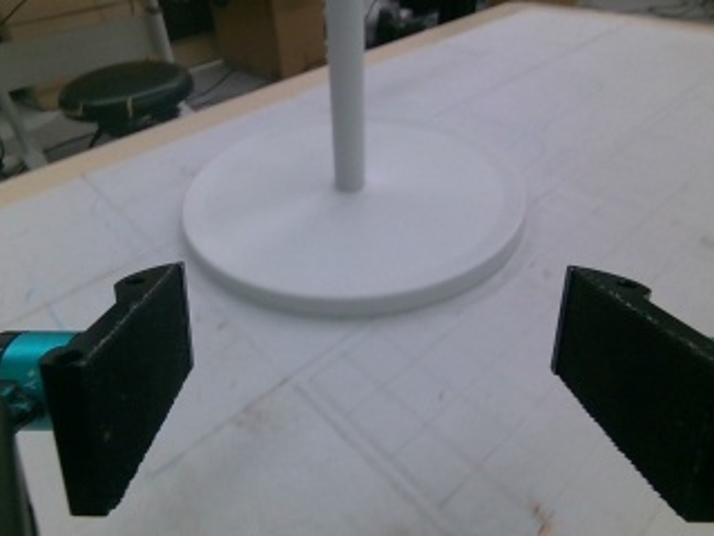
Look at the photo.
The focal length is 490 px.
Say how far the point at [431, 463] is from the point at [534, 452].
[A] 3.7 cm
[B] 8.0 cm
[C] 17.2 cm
A
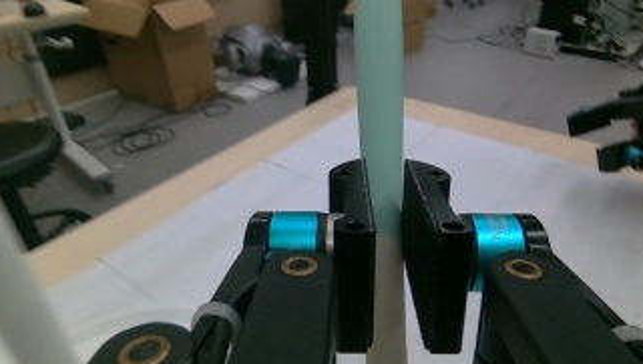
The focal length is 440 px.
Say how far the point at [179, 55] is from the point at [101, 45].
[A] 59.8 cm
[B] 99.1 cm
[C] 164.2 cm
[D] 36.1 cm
A
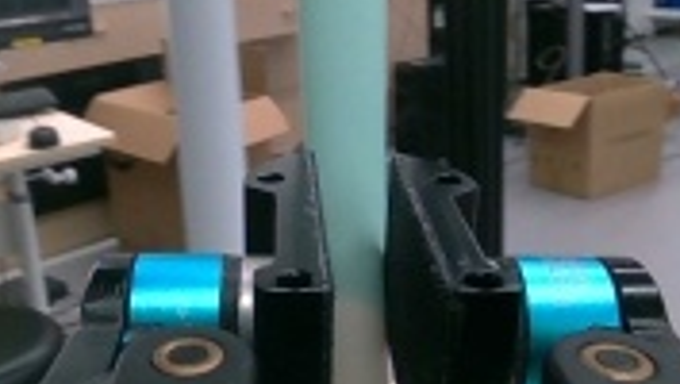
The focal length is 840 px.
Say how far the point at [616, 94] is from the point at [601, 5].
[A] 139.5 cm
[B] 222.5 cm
A
